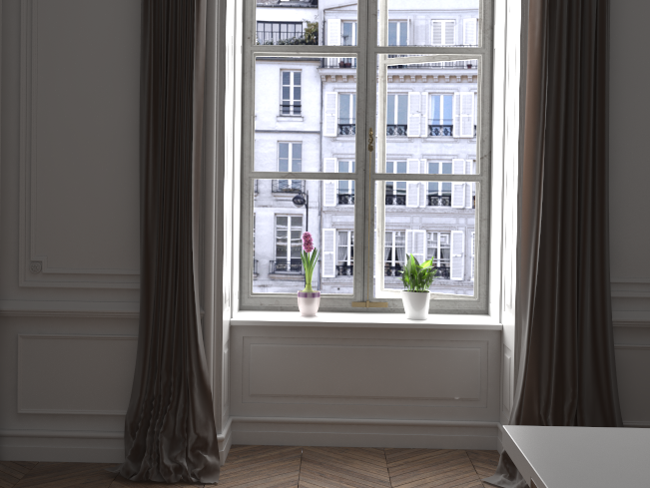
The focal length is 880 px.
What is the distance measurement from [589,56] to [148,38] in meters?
2.16

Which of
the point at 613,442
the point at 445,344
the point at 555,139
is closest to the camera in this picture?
the point at 613,442

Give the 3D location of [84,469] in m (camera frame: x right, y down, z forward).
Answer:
(-1.19, 1.12, 4.41)

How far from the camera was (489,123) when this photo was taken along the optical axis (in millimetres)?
5102

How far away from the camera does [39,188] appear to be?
4.47 metres

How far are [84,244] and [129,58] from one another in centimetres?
98

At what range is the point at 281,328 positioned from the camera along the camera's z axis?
486 centimetres

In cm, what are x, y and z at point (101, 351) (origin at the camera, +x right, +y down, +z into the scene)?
(-114, 55, 452)

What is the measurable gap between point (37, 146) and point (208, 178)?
0.90 meters

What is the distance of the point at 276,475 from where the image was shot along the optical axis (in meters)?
4.38

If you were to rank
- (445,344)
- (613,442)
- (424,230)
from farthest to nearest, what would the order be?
1. (424,230)
2. (445,344)
3. (613,442)

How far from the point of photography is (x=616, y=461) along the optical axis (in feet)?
7.28

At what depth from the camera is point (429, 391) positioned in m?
4.87

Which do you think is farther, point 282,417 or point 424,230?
point 424,230

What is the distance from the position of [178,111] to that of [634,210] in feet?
7.67

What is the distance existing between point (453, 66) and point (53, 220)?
4.50 m

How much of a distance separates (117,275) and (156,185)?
20.4 inches

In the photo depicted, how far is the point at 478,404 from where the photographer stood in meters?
4.88

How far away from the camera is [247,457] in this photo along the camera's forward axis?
15.3 feet

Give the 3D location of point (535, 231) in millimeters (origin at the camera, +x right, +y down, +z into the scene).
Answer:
(1024, -65, 4310)

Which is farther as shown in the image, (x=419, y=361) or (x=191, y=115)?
(x=419, y=361)

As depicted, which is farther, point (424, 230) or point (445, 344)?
point (424, 230)

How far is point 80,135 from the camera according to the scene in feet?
14.6
